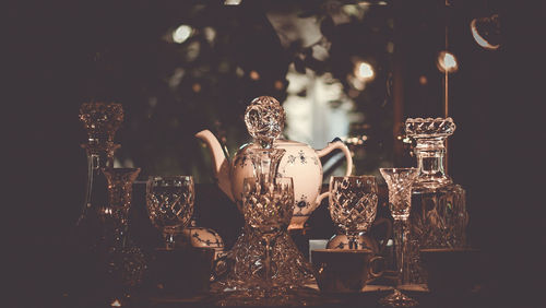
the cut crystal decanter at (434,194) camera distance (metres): 1.64
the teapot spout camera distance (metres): 1.81
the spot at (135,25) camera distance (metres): 2.10
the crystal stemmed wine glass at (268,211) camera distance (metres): 1.52
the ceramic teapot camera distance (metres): 1.76
